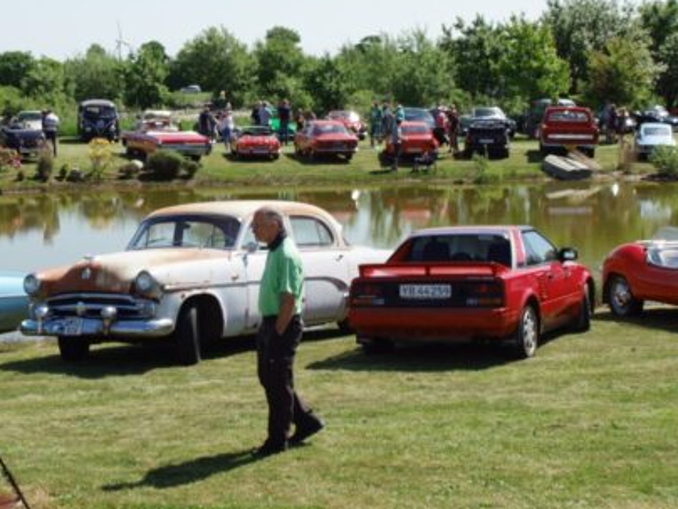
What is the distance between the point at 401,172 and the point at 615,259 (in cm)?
3082

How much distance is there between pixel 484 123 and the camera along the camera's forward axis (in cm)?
5233

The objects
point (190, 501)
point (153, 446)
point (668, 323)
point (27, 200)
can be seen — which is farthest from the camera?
point (27, 200)

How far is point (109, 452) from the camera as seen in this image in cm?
963

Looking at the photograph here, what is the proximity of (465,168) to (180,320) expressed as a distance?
36.2 m

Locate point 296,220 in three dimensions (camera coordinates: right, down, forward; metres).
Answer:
(-0.49, -0.39, 15.47)

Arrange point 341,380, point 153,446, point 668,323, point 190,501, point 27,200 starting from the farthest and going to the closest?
point 27,200 → point 668,323 → point 341,380 → point 153,446 → point 190,501

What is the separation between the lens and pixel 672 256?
16.4 metres

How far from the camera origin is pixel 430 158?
161 ft

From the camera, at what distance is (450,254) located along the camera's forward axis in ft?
47.3

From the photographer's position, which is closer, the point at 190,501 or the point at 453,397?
the point at 190,501

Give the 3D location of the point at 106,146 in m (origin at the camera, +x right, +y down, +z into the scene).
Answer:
(-8.27, -3.83, 47.28)

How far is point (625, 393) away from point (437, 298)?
2571 mm

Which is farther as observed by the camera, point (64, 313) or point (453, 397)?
point (64, 313)

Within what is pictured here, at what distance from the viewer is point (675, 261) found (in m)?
16.3

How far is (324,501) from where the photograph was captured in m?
8.27

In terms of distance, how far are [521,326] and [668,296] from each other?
340 centimetres

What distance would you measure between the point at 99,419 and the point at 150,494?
8.40 feet

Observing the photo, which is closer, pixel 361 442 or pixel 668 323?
pixel 361 442

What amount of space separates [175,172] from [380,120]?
13733mm

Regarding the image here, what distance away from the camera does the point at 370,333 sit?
13.8 meters

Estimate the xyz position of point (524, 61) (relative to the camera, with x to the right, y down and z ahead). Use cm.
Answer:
(985, -1028, 7218)

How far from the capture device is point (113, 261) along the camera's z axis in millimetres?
13632
